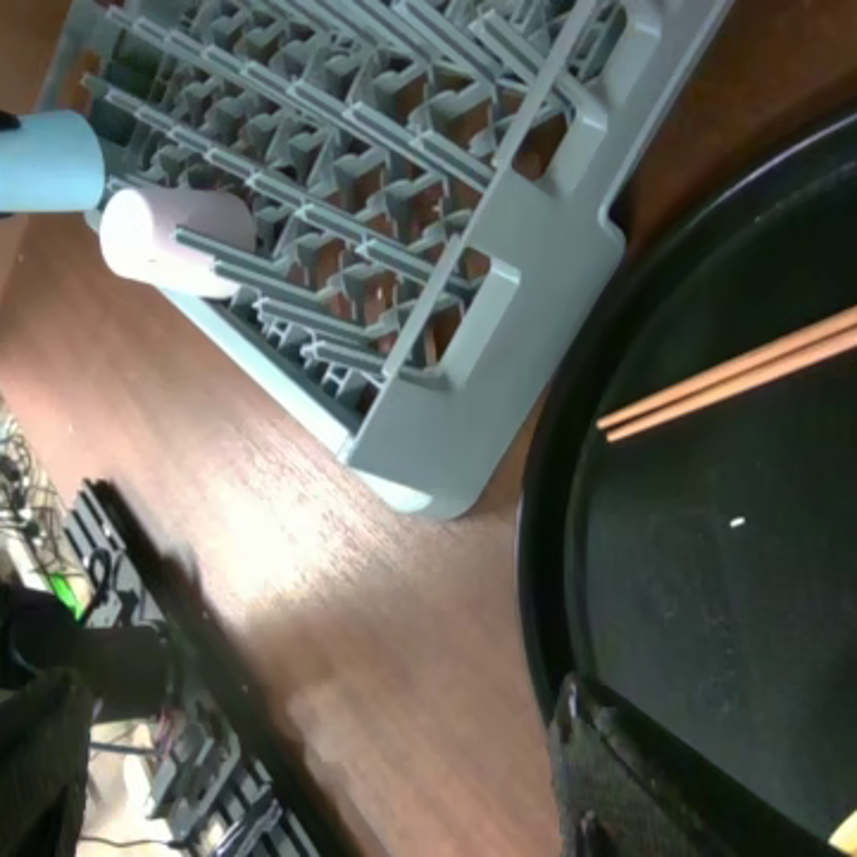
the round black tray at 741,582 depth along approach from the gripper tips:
19 cm
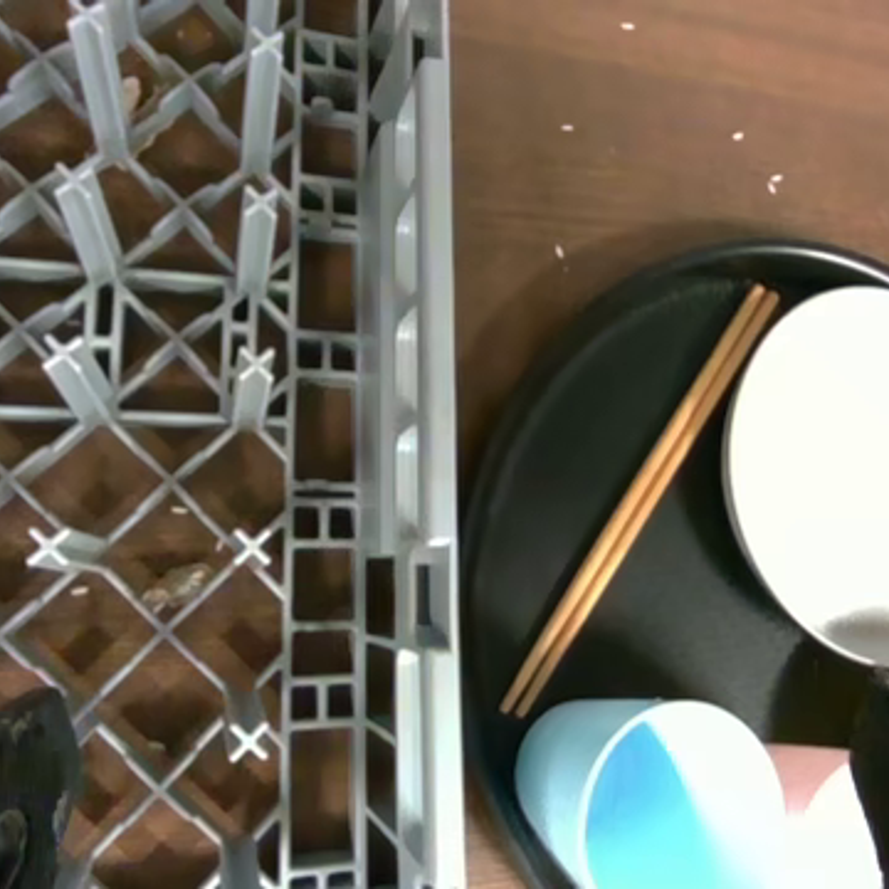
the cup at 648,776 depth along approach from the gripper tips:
15 cm
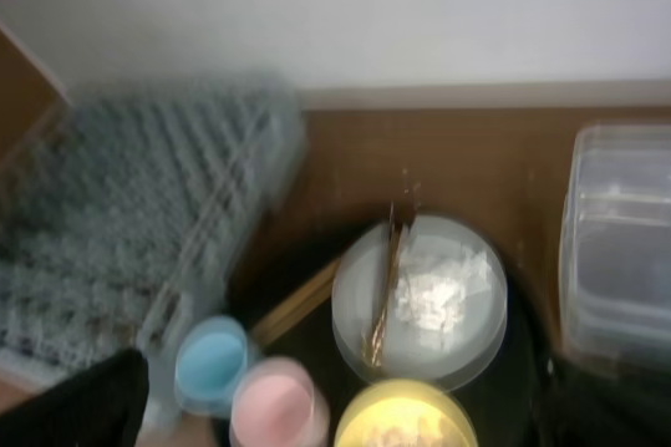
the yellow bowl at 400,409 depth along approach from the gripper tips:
20 cm
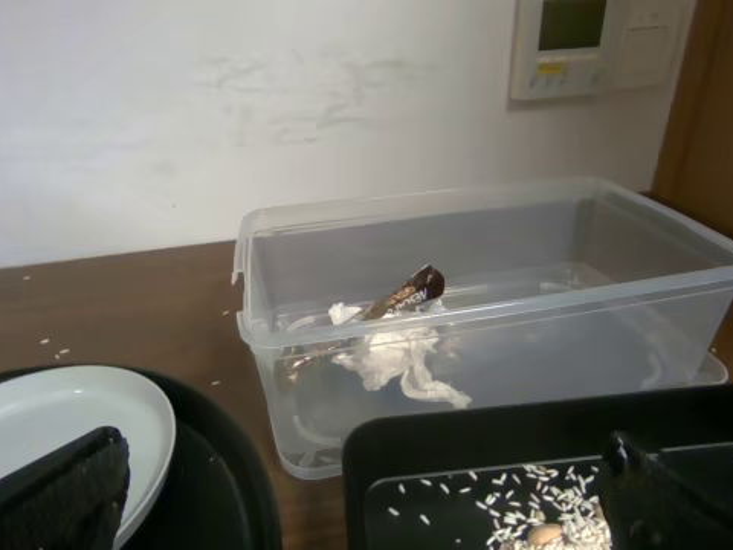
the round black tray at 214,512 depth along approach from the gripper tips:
13 cm
